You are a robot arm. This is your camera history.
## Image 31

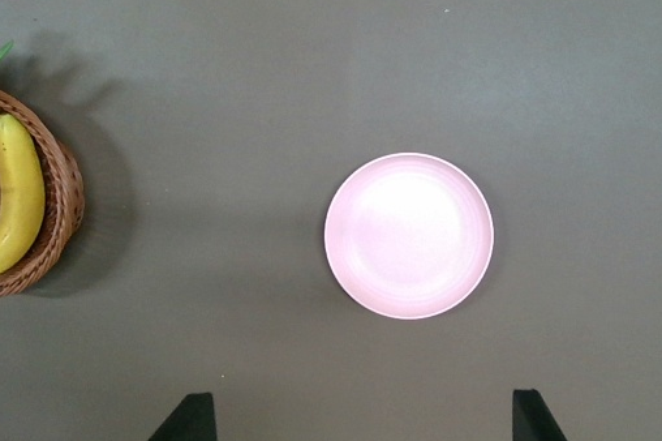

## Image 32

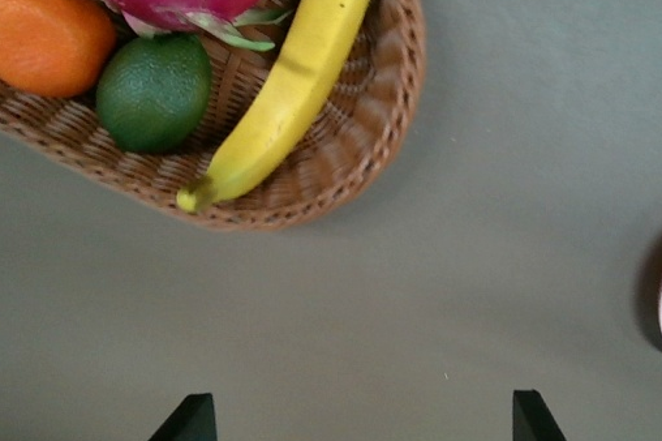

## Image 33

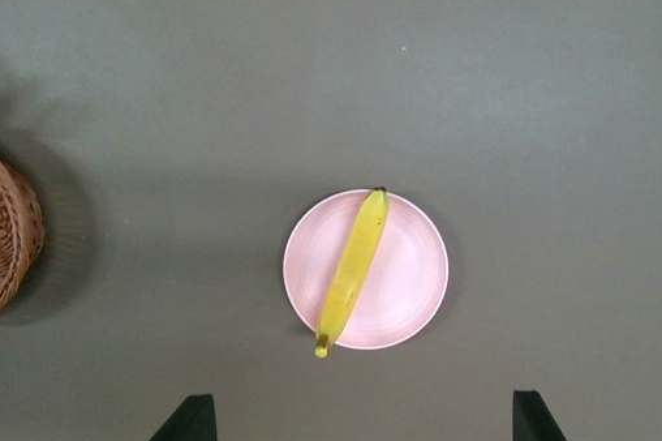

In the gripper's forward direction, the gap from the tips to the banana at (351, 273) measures forty-two centimetres.
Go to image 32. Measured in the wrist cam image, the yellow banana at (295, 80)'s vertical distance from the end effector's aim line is thirteen centimetres up.
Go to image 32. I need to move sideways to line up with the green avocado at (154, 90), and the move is fourteen centimetres left.
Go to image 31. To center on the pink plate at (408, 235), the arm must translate right.
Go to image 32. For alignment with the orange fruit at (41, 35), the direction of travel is left.
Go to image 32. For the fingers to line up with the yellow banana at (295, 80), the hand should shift five centimetres left.
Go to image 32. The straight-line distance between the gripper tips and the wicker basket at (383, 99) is twenty-three centimetres.
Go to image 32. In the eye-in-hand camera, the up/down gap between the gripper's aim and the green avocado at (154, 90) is twelve centimetres up.
